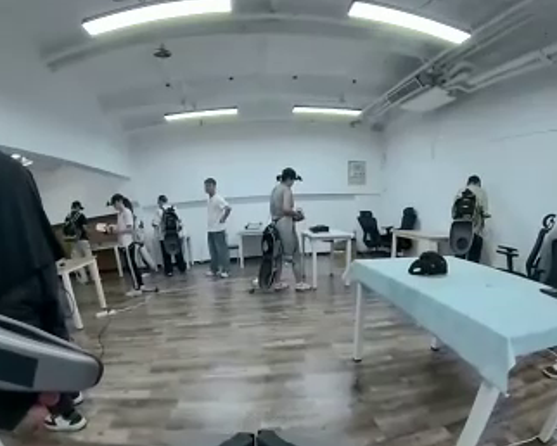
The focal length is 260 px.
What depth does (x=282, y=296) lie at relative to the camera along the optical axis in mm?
3285

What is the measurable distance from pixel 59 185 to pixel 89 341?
16.476 feet

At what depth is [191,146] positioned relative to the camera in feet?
18.706

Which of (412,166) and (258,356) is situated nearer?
(258,356)

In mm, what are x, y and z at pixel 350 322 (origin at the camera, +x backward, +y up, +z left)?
(-2400, -943, -724)

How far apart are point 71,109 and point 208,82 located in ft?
7.157

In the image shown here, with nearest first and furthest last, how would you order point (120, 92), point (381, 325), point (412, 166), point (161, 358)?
1. point (161, 358)
2. point (381, 325)
3. point (120, 92)
4. point (412, 166)

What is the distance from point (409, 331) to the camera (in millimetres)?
2153

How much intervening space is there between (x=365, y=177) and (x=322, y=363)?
525.8 cm

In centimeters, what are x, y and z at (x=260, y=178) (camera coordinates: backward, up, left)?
(-591.6, 97.4, 39.0)

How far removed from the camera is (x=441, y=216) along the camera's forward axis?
4242mm

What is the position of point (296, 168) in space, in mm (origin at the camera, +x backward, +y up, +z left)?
(-6005, 1212, -401)

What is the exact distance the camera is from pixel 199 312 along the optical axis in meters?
2.834

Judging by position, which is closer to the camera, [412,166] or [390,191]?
[412,166]

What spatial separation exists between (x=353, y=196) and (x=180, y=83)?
4.220 meters

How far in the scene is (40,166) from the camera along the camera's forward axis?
482.9 centimetres

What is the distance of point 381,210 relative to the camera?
6.268 m

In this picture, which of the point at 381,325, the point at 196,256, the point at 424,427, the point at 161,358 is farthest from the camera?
the point at 196,256

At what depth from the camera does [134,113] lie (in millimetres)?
4732

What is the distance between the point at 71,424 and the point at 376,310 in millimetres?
2895

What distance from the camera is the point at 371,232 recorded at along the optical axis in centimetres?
553.0

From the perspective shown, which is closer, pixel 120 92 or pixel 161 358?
pixel 161 358

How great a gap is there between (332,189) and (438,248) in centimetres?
269.3
